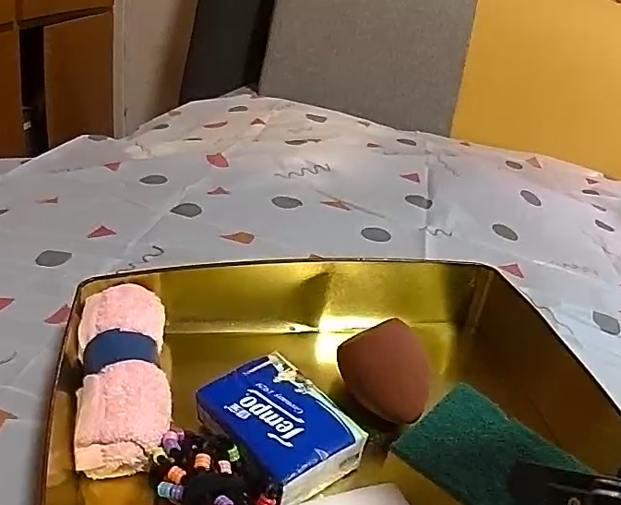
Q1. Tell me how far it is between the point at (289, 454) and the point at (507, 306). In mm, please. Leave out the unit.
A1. 195

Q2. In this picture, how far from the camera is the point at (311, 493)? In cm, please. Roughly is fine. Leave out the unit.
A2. 24

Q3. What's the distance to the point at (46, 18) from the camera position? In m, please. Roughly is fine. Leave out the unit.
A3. 1.12

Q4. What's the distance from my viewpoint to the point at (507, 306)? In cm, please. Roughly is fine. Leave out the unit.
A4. 36

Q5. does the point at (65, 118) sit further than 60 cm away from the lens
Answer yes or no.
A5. yes

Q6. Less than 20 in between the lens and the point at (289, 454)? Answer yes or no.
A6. yes

